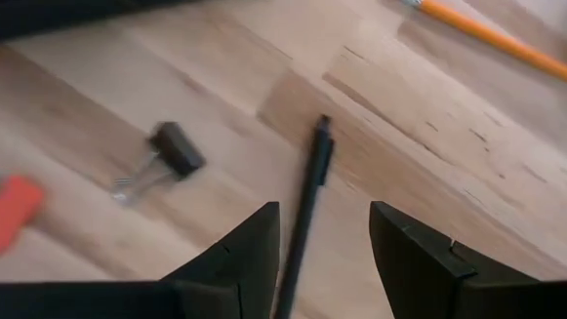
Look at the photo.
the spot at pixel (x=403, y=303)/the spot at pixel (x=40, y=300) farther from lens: The spot at pixel (x=403, y=303).
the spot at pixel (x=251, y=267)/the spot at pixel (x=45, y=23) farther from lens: The spot at pixel (x=45, y=23).
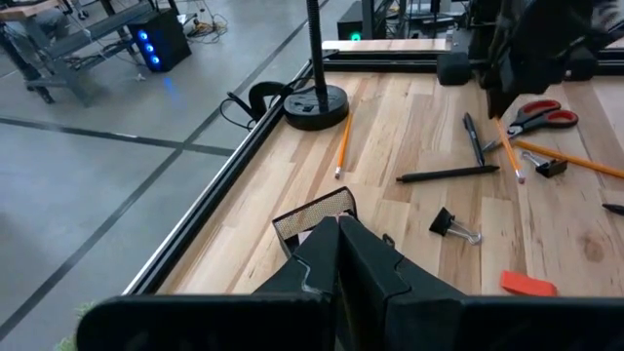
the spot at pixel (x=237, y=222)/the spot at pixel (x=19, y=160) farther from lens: The spot at pixel (x=19, y=160).
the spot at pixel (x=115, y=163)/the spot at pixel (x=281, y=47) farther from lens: The spot at pixel (x=281, y=47).
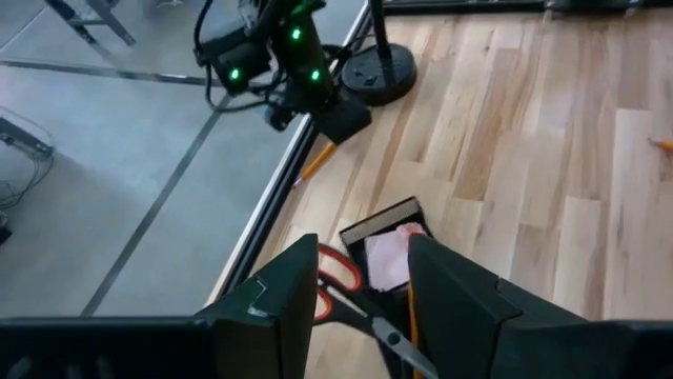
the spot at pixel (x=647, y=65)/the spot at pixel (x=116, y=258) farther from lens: The spot at pixel (x=116, y=258).
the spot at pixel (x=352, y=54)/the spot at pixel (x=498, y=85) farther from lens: The spot at pixel (x=352, y=54).
